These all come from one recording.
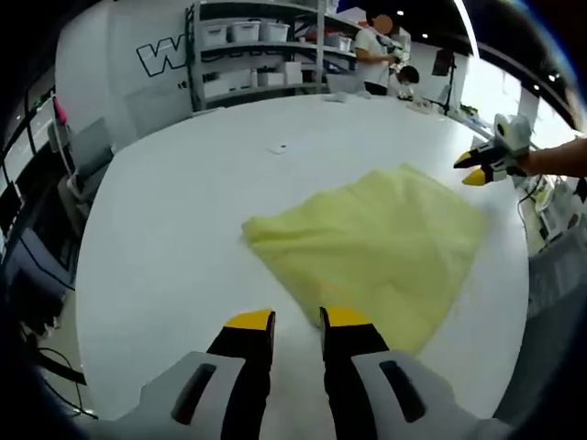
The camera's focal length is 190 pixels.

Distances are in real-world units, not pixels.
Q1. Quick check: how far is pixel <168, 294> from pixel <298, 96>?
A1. 109.5 centimeters

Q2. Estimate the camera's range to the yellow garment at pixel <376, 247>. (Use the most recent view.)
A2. 21.1 centimeters

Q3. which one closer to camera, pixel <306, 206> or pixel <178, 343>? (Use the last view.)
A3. Pixel <178, 343>

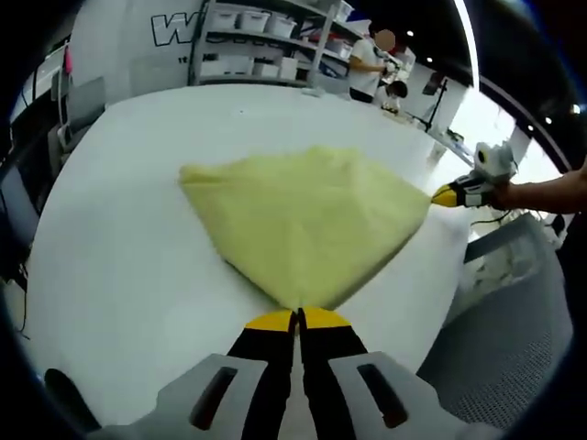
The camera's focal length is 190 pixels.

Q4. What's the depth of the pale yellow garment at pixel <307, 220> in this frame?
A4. 19.6 centimeters

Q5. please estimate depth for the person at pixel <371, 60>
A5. 121.1 centimeters

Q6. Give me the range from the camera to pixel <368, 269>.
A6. 17.4 centimeters

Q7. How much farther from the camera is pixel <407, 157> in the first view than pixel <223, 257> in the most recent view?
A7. 24.9 centimeters

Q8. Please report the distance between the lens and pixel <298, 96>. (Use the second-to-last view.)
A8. 93.3 centimeters

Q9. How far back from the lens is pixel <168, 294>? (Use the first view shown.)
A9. 16.8 centimeters

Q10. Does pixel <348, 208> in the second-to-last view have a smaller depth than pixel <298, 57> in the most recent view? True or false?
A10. True

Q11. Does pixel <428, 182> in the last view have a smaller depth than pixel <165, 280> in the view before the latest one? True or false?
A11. False

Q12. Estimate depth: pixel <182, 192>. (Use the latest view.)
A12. 20.1 centimeters

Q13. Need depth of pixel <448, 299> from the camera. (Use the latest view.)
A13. 17.7 centimeters

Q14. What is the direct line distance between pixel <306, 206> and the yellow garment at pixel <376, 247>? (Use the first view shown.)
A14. 10.7 centimeters

